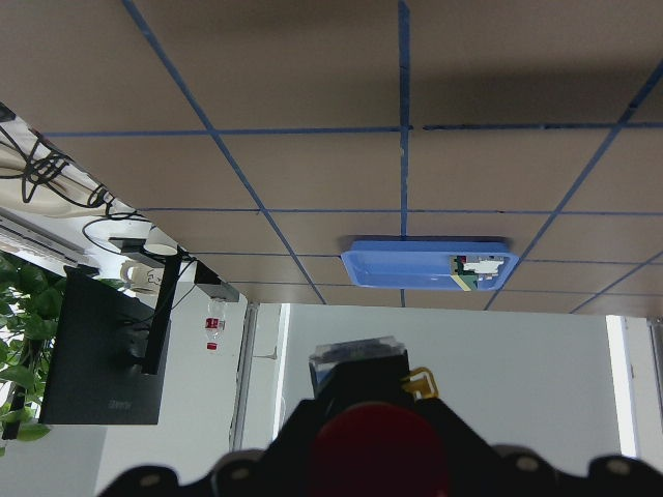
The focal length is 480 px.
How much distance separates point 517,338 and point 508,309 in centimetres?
121.7

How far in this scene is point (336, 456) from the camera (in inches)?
5.16

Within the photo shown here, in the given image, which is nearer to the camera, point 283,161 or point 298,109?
point 298,109

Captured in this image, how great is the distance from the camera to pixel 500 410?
2.40 metres

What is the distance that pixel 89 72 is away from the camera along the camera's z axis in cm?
51.4

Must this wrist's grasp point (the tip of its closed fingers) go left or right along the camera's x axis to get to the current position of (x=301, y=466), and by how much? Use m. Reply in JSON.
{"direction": "left", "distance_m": 0.020}

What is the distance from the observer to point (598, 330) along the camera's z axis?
8.039 feet

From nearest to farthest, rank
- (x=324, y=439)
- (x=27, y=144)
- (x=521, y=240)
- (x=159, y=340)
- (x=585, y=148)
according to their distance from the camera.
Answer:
(x=324, y=439) → (x=585, y=148) → (x=27, y=144) → (x=521, y=240) → (x=159, y=340)

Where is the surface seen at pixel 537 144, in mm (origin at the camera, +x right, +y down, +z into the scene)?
(247, -126, 584)

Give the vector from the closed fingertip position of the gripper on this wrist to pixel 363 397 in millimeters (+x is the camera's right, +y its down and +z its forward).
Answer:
(-2, -6, 7)

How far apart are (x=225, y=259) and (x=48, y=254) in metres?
0.59

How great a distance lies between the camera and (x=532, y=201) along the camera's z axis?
731 millimetres

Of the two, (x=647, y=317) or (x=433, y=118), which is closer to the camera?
(x=433, y=118)

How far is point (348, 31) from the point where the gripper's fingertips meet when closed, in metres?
0.37

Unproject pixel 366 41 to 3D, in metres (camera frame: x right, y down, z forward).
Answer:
(0.030, -0.191, 0.446)

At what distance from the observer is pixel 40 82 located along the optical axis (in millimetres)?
535

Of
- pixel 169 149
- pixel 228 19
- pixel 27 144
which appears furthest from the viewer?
pixel 27 144

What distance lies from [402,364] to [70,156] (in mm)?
681

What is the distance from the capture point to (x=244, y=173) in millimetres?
709

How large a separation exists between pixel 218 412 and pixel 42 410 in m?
1.77

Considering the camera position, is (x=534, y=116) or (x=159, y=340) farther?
(x=159, y=340)

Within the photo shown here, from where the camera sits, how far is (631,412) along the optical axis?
230.2 cm

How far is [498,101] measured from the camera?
20.26 inches

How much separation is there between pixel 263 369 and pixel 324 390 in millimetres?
2579

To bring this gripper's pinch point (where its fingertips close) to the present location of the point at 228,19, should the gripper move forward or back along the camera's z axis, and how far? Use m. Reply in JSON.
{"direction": "forward", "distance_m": 0.270}

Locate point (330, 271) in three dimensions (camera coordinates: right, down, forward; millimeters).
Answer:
(-6, 56, 1159)

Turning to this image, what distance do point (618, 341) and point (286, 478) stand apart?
2.75m
